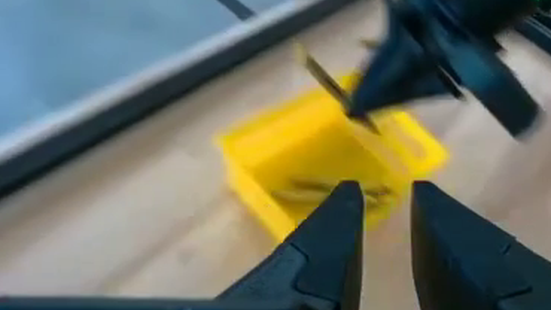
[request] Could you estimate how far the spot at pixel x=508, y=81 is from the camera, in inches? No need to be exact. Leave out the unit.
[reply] 9
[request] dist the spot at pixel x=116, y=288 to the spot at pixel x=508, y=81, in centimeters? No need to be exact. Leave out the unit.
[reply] 27
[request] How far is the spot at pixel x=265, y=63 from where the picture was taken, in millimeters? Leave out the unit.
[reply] 475
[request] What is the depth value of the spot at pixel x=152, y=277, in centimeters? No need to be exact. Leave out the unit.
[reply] 34
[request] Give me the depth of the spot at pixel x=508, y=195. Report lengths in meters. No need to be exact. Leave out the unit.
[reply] 0.44
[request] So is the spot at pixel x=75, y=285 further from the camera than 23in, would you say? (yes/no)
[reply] no
